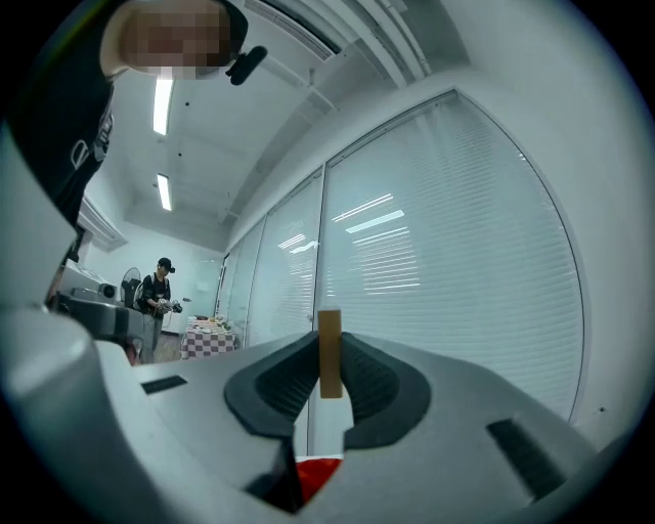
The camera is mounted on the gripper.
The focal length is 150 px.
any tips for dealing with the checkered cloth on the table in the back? lift it only after clearing off whatever is sitting on it, so nothing gets dragged off.
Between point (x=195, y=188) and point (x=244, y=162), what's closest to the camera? Closer: point (x=244, y=162)
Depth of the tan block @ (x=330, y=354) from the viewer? It's 0.10m away.
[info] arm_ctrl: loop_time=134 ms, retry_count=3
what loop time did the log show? the loop time was 134 ms.
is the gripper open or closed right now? it looks mostly closed, with the fingertips close together around a thin piece.
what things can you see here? two people, window blinds, ceiling lights, a fan, a checkered tablecloth, a small tan piece
